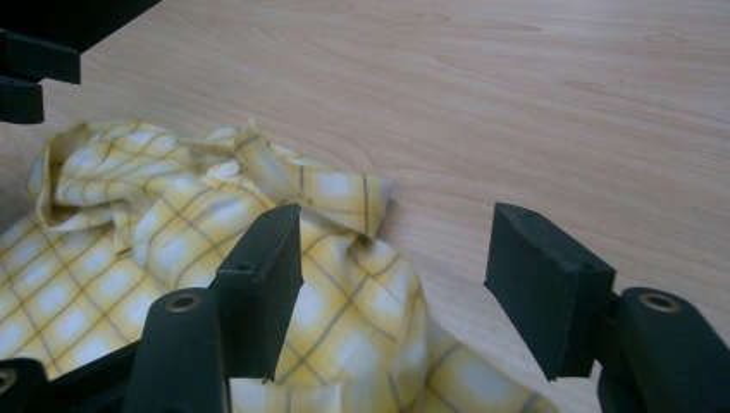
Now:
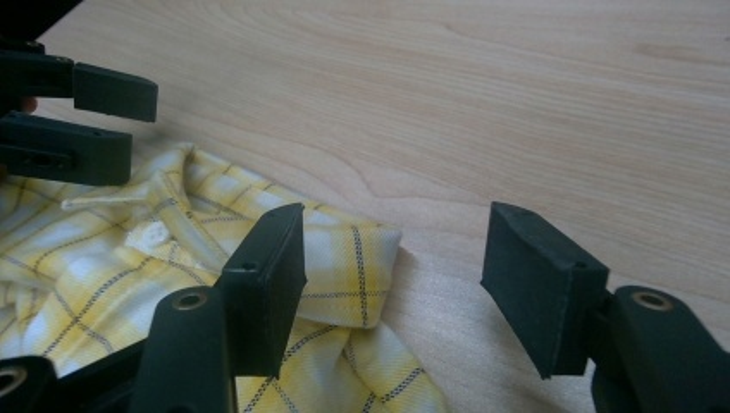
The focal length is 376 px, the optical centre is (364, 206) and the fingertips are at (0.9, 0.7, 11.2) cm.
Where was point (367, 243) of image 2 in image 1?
[371, 186]
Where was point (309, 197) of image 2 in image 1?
[327, 164]
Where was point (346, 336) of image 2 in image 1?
[354, 238]
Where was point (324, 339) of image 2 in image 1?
[340, 235]
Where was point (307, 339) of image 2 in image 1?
[329, 234]
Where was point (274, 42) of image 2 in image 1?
[305, 59]
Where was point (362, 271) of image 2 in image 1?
[367, 199]
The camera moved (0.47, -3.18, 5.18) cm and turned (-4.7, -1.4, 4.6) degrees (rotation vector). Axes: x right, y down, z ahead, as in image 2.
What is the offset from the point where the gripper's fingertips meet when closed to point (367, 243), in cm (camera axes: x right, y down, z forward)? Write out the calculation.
Match in image 1: (371, 186)
Lens distortion: small
Corrected for the turn = (371, 186) rotated by (4.7, 1.4, -4.6) degrees = (377, 154)
Parallax in y = 154 - 243 = -89 px
Pixels from centre = 154 - 206 = -52 px
Depth = (focal length * move down - pixels from centre * move ahead) / parallax = (376 * (-3.18) - (-52) * 5.18) / (-89) = (-1195.68 - (-269.36)) / (-89) = -926.32 / (-89) = 10.4 cm
Right of the camera = (x - centre x) * depth / focal length = (367 - 364) * 10.4 / 376 = 0.1 cm
Down from the camera = (y - centre y) * depth / focal length = (243 - 206) * 10.4 / 376 = 1.0 cm
Offset = (right, down, depth) - fingertips = (0.1, 1.0, 10.4) - (0.9, 0.7, 11.2) = (-0.8, 0.3, -0.8) cm
Is that point where the fingertips would close? yes
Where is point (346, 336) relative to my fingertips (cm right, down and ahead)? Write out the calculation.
Match in image 1: (354, 238)
Lens distortion: small
Corrected for the turn = (354, 238) rotated by (4.7, 1.4, -4.6) degrees = (365, 207)
Parallax in y = 207 - 336 = -129 px
Pixels from centre = 207 - 206 = 1 px
Depth = (focal length * move down - pixels from centre * move ahead) / parallax = (376 * (-3.18) - 1 * 5.18) / (-129) = (-1195.68 - 5.18) / (-129) = -1200.86 / (-129) = 9.3 cm
Right of the camera = (x - centre x) * depth / focal length = (346 - 364) * 9.3 / 376 = -0.4 cm
Down from the camera = (y - centre y) * depth / focal length = (336 - 206) * 9.3 / 376 = 3.2 cm
Offset = (right, down, depth) - fingertips = (-0.4, 3.2, 9.3) - (0.9, 0.7, 11.2) = (-1.3, 2.5, -1.9) cm
Is that point where the fingertips would close? no
